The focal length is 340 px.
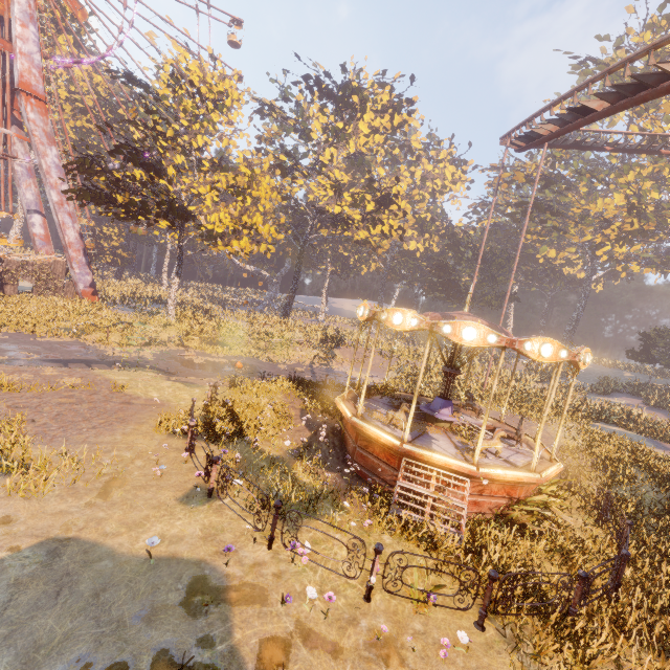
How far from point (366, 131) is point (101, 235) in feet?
130

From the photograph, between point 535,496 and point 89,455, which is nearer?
point 89,455

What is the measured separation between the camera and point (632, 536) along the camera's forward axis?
9.89m

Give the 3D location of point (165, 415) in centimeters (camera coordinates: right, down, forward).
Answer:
(-550, 260, 1089)

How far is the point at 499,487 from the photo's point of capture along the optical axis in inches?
377

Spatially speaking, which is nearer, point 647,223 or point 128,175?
point 128,175

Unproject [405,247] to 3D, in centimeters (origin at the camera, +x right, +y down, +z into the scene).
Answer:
(1241, -1535, 5881)

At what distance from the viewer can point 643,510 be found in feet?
36.7

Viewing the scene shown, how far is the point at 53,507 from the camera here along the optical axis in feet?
21.1

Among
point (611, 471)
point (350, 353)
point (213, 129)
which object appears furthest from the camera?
point (350, 353)

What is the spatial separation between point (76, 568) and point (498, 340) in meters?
9.63

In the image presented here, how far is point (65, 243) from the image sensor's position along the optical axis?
27.8 metres

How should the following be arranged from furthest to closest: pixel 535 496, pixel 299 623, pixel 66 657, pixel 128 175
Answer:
pixel 128 175 > pixel 535 496 > pixel 299 623 > pixel 66 657

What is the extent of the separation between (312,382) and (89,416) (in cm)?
965

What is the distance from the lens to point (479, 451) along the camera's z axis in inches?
390

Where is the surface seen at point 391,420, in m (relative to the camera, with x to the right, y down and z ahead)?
(1.86, 2.83, 11.12)

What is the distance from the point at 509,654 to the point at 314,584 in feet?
10.4

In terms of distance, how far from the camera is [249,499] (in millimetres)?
7859

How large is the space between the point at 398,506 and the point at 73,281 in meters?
33.2

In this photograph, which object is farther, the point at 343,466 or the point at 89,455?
the point at 343,466

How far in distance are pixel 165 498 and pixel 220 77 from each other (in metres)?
25.8

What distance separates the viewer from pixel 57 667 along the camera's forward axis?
158 inches

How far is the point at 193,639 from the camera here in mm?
4645
